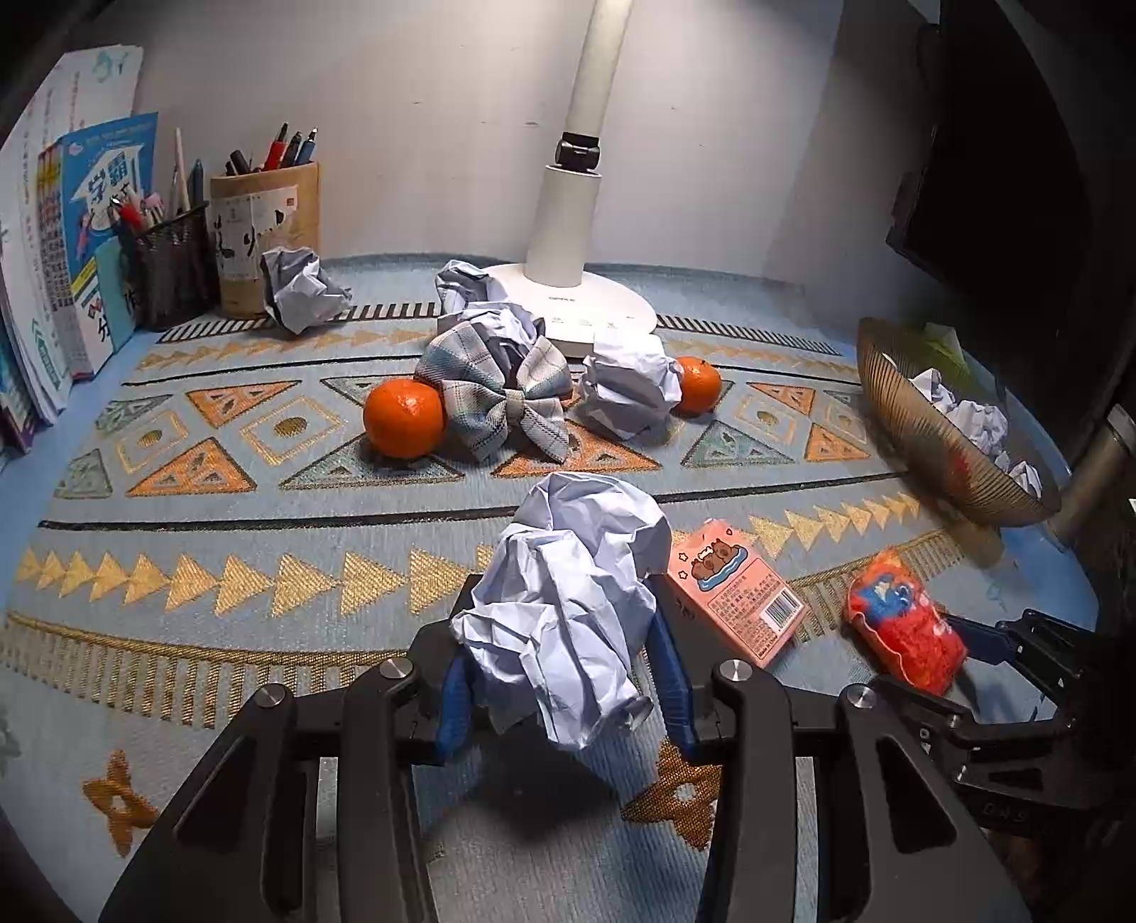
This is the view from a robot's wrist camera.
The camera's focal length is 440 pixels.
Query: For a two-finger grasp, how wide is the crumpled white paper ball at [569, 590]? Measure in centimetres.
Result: 4.3 cm
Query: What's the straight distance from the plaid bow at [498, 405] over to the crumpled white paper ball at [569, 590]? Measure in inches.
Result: 4.8 in
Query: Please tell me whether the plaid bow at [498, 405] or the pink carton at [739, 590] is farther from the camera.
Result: the plaid bow
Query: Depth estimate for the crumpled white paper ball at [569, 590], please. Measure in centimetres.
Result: 9.5 cm
